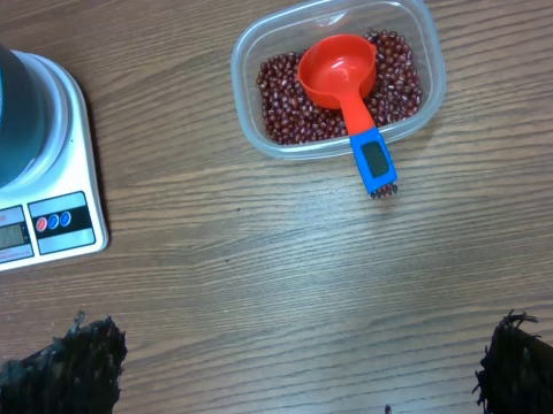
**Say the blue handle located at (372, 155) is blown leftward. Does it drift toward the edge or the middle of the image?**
The middle

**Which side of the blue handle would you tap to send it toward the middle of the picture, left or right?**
Right

